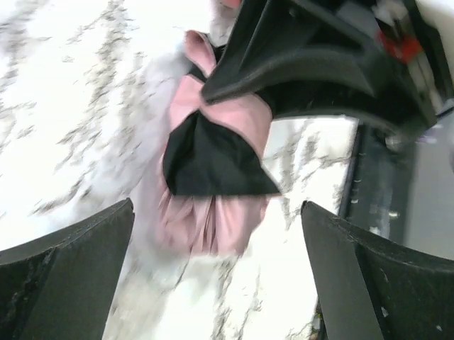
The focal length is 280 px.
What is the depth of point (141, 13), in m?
0.202
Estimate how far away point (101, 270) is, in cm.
11.2
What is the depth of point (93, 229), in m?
0.104
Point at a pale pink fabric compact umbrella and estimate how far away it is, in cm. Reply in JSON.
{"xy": [216, 188], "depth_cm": 14.6}
